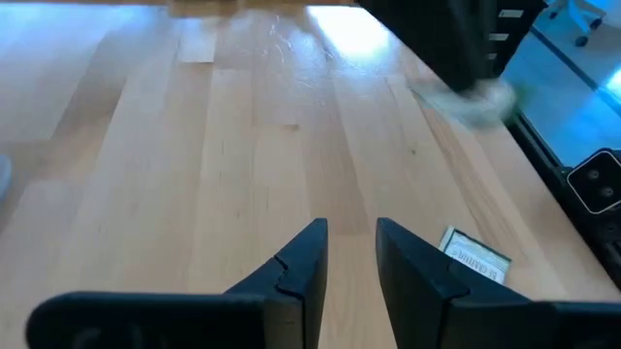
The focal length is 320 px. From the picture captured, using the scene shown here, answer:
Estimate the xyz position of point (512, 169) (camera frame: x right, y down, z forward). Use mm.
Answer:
(198, -9, 310)

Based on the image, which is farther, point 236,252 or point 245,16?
point 245,16

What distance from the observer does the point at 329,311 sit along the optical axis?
0.215 m

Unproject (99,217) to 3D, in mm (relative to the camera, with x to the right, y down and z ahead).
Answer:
(-169, 31, 245)

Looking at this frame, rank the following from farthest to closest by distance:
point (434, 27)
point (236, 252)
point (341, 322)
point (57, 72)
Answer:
point (57, 72) > point (236, 252) > point (341, 322) > point (434, 27)

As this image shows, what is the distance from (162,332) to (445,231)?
10.24 inches

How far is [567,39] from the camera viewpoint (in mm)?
2099

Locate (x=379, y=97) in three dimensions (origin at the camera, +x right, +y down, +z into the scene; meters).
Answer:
(0.076, -0.092, 0.361)

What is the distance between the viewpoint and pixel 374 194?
0.914 ft

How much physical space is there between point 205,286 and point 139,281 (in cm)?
4.6

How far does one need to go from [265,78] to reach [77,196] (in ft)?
0.724

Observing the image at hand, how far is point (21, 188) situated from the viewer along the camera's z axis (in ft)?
0.840

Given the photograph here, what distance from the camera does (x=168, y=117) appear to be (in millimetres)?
317

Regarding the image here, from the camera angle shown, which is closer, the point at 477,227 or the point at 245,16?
the point at 477,227

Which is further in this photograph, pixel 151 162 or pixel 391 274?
pixel 151 162

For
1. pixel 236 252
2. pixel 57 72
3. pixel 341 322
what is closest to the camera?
pixel 341 322

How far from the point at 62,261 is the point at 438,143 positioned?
1.108ft

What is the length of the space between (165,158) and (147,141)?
0.099 ft

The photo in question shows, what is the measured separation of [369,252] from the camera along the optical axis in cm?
24.4

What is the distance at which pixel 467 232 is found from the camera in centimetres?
26.2

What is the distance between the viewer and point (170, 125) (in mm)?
311

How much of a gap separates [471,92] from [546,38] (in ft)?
8.474

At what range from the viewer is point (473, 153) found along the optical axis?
319mm
